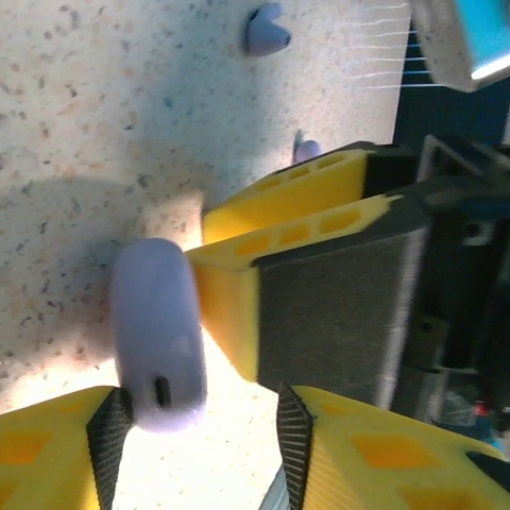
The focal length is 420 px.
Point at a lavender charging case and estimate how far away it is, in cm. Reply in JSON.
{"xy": [158, 335], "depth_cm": 9.1}
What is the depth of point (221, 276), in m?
0.106
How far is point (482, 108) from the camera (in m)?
0.582
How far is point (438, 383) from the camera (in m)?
0.103
